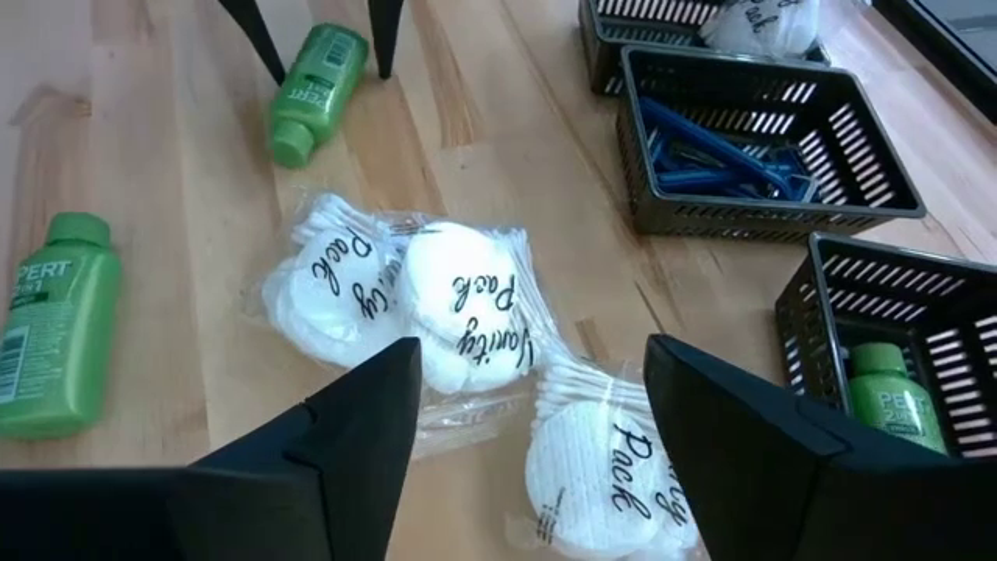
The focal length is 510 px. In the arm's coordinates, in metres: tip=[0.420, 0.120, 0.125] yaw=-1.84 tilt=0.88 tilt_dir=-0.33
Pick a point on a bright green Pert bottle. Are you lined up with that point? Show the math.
Bright green Pert bottle: pixel (891, 402)
Spot straight below the gripper: (498, 467)
Gap right in the image ≈ 0.184 m
Gap up in the image ≈ 0.029 m
Image right, in the arm's axes = (cos(yaw), sin(yaw)) = (cos(-1.84), sin(-1.84)) = (-0.266, -0.964)
Image up, in the arm's axes = (-sin(yaw), cos(yaw)) = (0.964, -0.266)
Move = gap right × image right + gap up × image up = 0.184 × (-0.266, -0.964) + 0.029 × (0.964, -0.266) = (-0.021, -0.185) m
Goal = tip + move = (0.420, 0.120) + (-0.021, -0.185) = (0.399, -0.065) m
Distance to move = √((-0.021)² + (-0.185)²) = 0.186 m
Lined up (within 0.02 m)? 0.186 ≥ 0.02, so no
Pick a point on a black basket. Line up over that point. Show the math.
Black basket: pixel (781, 106)
Spot straight below the gripper: (498, 467)
Gap right in the image ≈ 0.183 m
Gap up in the image ≈ 0.222 m
Image right, in the arm's axes = (cos(yaw), sin(yaw)) = (cos(-1.84), sin(-1.84)) = (-0.266, -0.964)
Image up, in the arm's axes = (-sin(yaw), cos(yaw)) = (0.964, -0.266)
Move = gap right × image right + gap up × image up = 0.183 × (-0.266, -0.964) + 0.222 × (0.964, -0.266) = (0.165, -0.235) m
Goal = tip + move = (0.420, 0.120) + (0.165, -0.235) = (0.585, -0.115) m
Distance to move = √(0.165² + (-0.235)²) = 0.287 m
Lined up before moving (within 0.02 m)? 0.287 ≥ 0.02, so no
